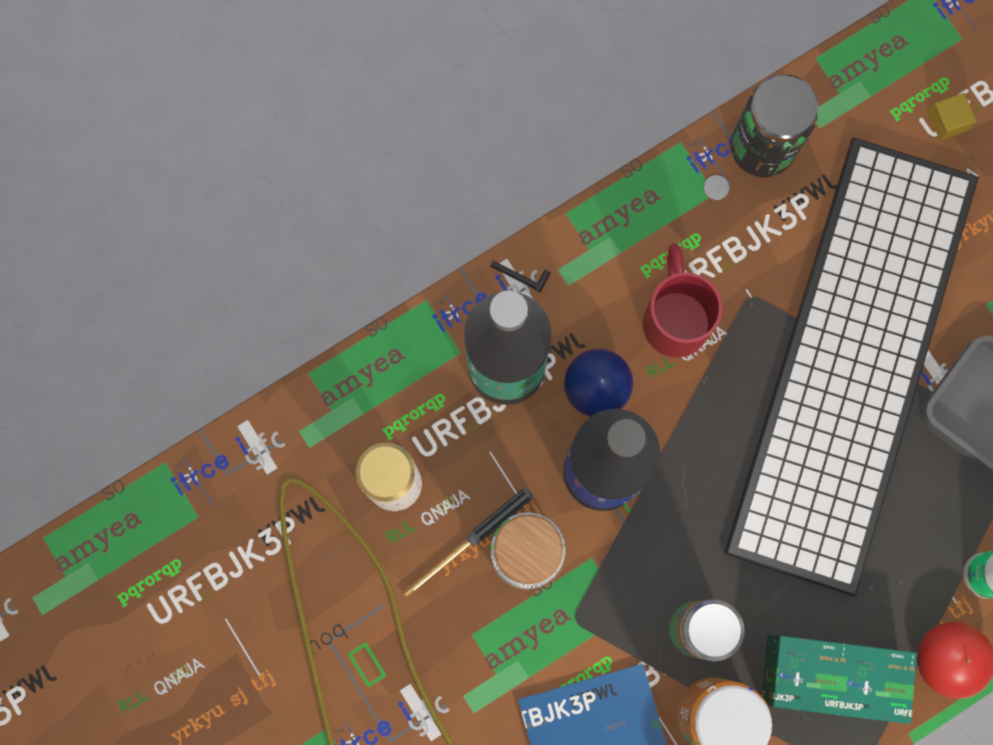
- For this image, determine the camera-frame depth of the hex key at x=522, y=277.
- It's about 160 cm away.
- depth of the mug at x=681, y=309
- It's 160 cm away.
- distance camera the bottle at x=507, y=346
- The depth is 136 cm.
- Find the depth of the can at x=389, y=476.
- The depth is 144 cm.
